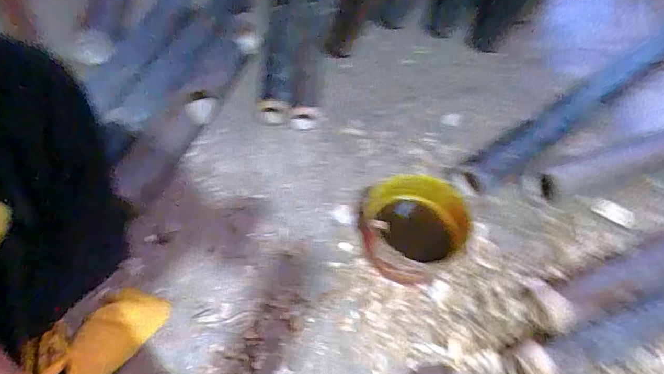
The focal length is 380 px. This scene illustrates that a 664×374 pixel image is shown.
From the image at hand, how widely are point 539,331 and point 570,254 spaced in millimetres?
164

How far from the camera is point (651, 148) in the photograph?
0.667 meters

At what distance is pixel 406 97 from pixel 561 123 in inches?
11.46

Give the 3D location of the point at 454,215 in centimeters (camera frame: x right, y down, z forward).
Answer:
(19.9, 4.6, 61.5)

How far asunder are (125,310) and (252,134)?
372 mm

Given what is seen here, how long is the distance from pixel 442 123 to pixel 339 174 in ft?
0.799

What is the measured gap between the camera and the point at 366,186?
67.8 cm

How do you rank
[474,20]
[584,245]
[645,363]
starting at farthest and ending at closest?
[474,20] → [584,245] → [645,363]

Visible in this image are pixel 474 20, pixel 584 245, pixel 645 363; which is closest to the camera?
pixel 645 363

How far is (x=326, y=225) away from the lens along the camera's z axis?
2.122 feet

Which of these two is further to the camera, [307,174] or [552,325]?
[307,174]

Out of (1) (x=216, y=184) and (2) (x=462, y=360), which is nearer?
(2) (x=462, y=360)

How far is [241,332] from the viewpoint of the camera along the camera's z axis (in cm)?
54.8

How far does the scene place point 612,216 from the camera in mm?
636

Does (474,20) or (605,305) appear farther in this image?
(474,20)

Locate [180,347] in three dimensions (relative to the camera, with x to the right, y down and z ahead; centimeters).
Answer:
(-21.2, 22.3, 53.3)

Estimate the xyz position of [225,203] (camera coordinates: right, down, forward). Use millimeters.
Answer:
(-186, 29, 663)

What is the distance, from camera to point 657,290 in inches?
21.04

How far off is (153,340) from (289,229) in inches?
9.86

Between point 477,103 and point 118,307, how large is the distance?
2.382 ft

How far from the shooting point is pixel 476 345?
1.767 ft

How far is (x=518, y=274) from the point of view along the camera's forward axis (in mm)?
588

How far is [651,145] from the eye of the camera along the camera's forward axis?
0.670 m
